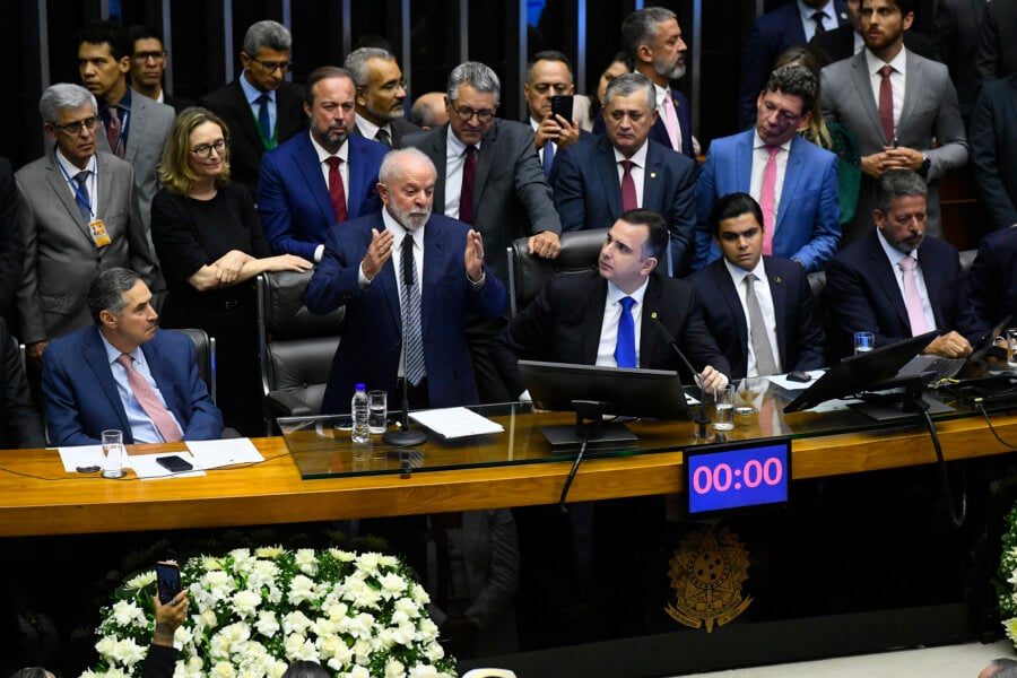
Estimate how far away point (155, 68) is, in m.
12.906
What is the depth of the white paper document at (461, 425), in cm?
825.0
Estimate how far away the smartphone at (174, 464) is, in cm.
784.8
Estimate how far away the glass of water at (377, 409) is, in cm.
809.4
